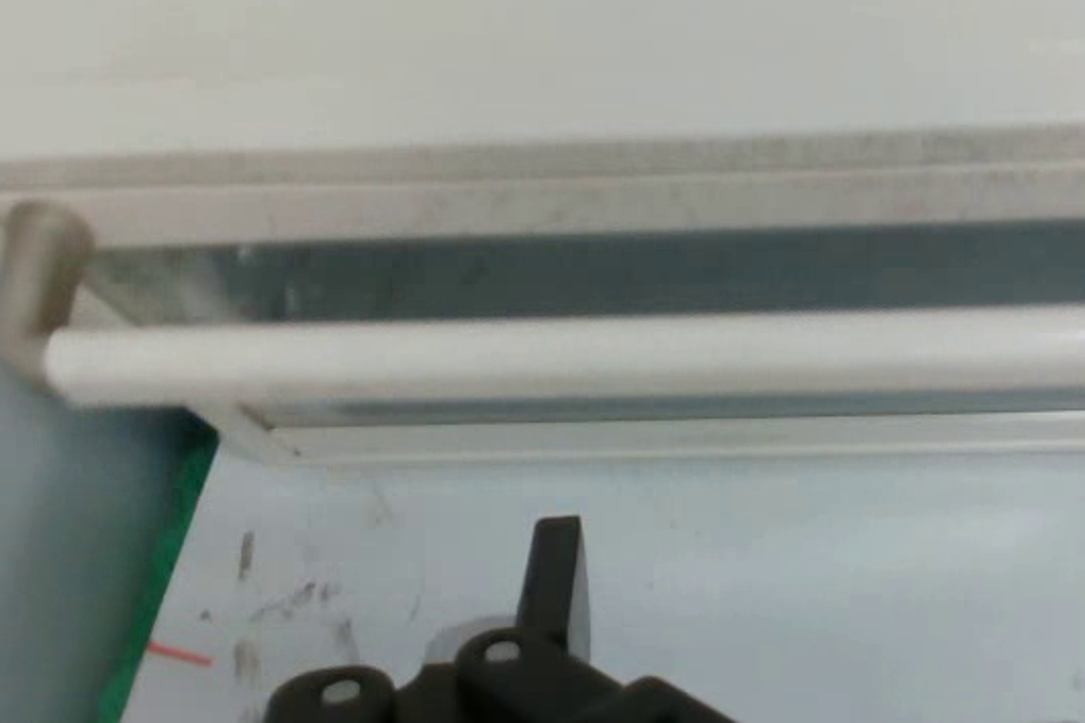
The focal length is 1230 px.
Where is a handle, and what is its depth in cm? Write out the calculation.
Position in the image: (654, 346)
Endpoints: (672, 317), (674, 397)
Apparent size = sqrt((674 - 672)^2 + (397 - 317)^2) = 80 px
Actual size ≈ 2.1 cm
Depth = focal length * actual size / apparent size = 1230 * 2.1 / 80 = 32.3 cm
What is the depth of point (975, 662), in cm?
58.0
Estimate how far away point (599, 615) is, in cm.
60.1
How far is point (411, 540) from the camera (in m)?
0.621
